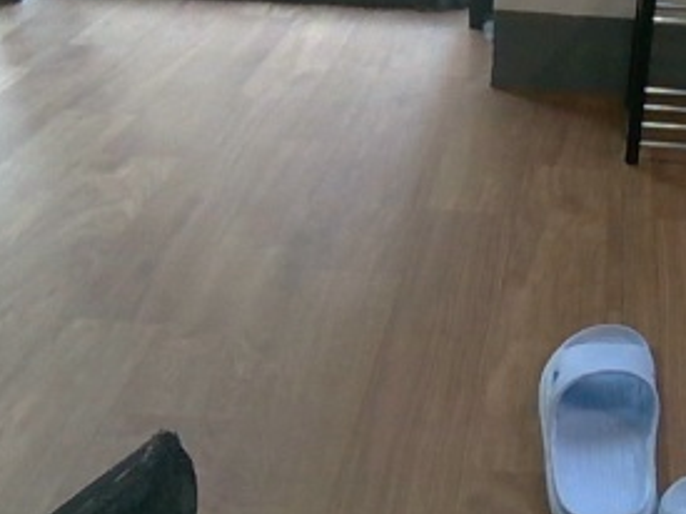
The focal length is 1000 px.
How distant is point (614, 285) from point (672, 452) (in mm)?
239

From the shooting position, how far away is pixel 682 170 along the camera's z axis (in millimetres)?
1169

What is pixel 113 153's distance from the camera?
4.384 feet

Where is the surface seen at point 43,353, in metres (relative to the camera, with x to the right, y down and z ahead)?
(-0.270, 0.088, 0.964)

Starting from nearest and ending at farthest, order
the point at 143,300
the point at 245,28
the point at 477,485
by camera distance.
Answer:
the point at 477,485 → the point at 143,300 → the point at 245,28

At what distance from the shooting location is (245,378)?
90.2 cm

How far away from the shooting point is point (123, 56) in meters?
1.641

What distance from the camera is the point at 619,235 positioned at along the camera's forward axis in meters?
1.056

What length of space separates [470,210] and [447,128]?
0.232m

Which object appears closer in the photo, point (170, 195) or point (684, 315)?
point (684, 315)

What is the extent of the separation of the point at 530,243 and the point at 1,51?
3.370ft

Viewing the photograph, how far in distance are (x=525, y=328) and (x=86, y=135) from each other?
722mm

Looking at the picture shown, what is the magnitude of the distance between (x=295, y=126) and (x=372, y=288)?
0.424 metres

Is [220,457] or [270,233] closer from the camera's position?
[220,457]

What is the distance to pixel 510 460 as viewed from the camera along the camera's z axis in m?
0.785

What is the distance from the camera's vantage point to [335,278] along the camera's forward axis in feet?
3.384

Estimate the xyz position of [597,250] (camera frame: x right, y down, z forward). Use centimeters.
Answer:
(27.0, -0.7, 103.5)

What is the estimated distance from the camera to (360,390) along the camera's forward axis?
873mm

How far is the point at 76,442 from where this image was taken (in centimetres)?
85.3

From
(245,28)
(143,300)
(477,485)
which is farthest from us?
(245,28)

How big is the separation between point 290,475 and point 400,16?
1112mm

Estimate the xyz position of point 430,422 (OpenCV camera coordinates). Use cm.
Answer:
(7.4, 13.8, 82.9)

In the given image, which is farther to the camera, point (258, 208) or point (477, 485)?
point (258, 208)
